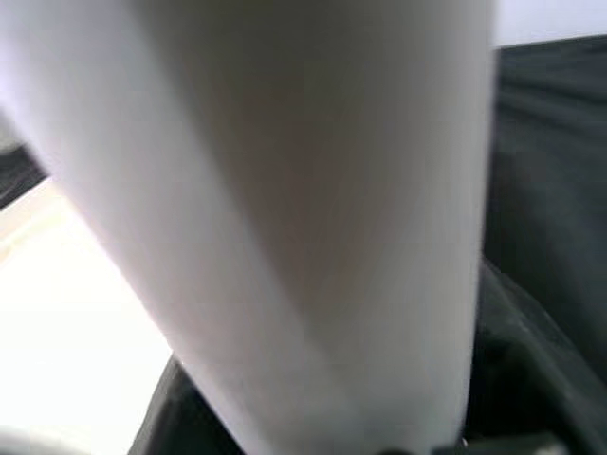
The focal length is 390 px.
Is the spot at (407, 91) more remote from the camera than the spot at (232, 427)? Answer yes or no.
no

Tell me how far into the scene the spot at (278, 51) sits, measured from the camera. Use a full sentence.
The spot at (278, 51) has a depth from the camera of 0.036 m.

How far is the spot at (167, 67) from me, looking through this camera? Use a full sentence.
The photo places the spot at (167, 67) at a depth of 0.036 m.

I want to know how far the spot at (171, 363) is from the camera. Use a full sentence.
From the look of it, the spot at (171, 363) is 0.066 m from the camera.

